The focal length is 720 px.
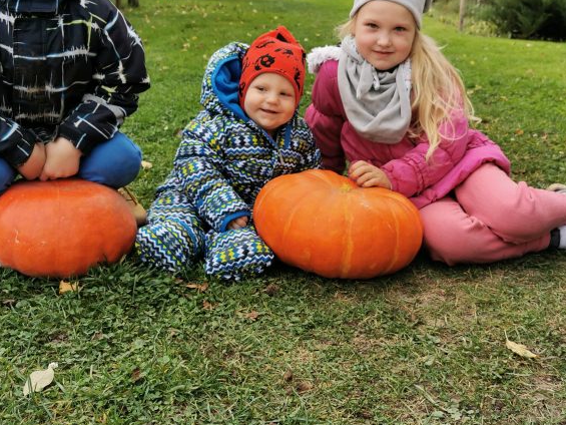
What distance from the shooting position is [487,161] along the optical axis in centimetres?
337

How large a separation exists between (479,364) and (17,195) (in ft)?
6.15

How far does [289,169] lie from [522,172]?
1800 millimetres

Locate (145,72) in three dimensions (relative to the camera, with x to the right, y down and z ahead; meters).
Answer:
(-0.62, -0.63, 3.24)

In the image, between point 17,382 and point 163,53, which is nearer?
point 17,382

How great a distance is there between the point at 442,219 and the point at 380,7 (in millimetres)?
1001

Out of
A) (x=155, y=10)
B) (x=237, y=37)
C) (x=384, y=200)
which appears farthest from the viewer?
(x=155, y=10)

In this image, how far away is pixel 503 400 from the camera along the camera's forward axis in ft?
7.41

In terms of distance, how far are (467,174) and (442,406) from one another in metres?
1.40

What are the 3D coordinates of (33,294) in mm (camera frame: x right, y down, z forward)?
(-955, 311, 2820)

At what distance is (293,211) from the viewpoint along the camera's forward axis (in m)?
3.01

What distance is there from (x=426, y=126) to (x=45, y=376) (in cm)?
192

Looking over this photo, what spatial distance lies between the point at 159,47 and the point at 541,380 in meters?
7.56

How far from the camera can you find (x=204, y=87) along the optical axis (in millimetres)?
3438

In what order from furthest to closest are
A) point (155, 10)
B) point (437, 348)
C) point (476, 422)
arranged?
point (155, 10)
point (437, 348)
point (476, 422)

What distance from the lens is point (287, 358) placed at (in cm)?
248

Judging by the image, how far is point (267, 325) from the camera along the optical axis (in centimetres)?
269

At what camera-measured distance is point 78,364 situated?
2405mm

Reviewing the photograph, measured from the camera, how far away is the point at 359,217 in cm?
293

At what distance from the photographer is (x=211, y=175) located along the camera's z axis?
3.39 metres

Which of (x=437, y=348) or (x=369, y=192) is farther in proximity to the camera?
(x=369, y=192)

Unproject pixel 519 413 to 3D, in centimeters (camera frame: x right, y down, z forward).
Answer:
(73, 62, 220)
